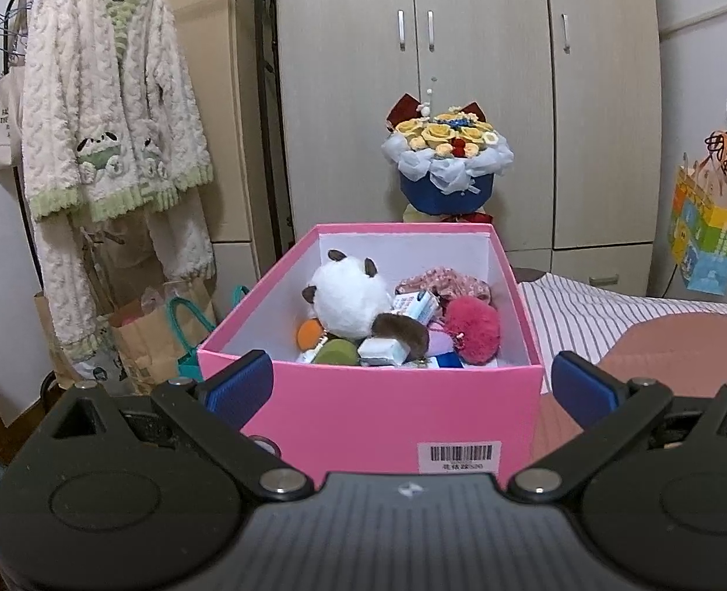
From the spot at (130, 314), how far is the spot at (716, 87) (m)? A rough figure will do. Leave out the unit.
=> 1.62
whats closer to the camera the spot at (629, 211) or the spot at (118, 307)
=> spot at (629, 211)
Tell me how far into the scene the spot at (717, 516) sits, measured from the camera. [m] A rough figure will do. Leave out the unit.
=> 0.04
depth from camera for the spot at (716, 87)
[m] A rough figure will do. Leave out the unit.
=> 0.67
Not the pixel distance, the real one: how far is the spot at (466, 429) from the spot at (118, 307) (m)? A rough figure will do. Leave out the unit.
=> 1.49
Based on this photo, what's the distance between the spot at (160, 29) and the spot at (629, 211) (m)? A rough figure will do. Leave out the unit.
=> 1.37
